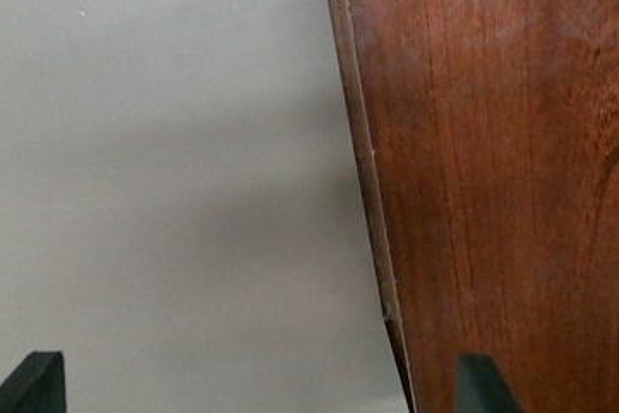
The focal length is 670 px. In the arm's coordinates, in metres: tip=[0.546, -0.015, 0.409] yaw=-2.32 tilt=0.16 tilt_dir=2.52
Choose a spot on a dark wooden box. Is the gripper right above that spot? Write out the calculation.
Dark wooden box: at (582, 81)
Where the gripper would land: (281, 76)
Error right in the picture ≈ 0.166 m
Error up in the picture ≈ 0.030 m
Picture right, in the arm's axes = (cos(yaw), sin(yaw)) = (cos(-2.32), sin(-2.32)) = (-0.681, -0.732)
Picture up, in the arm's axes = (-sin(yaw), cos(yaw)) = (0.732, -0.681)
Move = error right × picture right + error up × picture up = 0.166 × (-0.681, -0.732) + 0.030 × (0.732, -0.681) = (-0.091, -0.142) m
Goal = tip + move = (0.546, -0.015) + (-0.091, -0.142) = (0.455, -0.157) m
Length of the move = √((-0.091)² + (-0.142)²) = 0.169 m
Lined up (within 0.02 m)? 0.169 ≥ 0.02, so no
